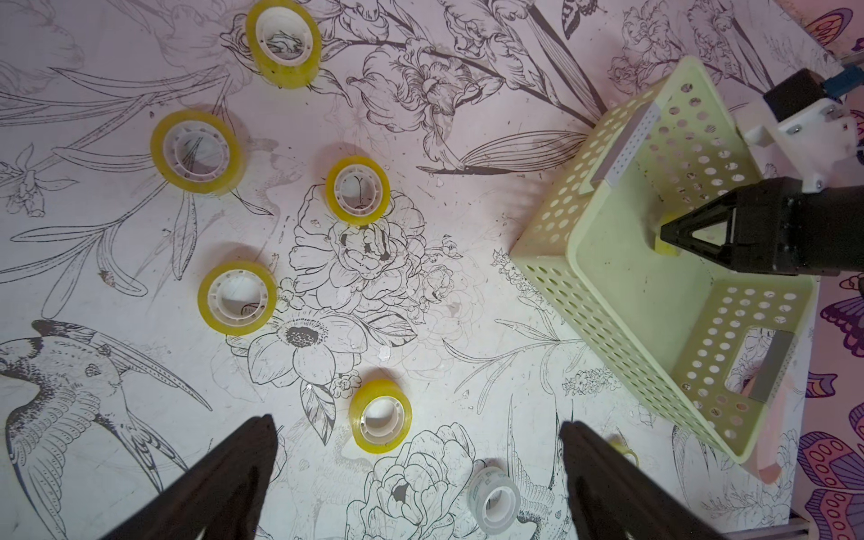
(1) With 0.2m more along my pointing direction, would I still be short of the tape roll at <379, 411>?
Solution: No.
(2) Work out how far left or right the tape roll at <379, 411> is from the claw. I need it in metres. Just the number. Count right as positive.
Solution: -0.034
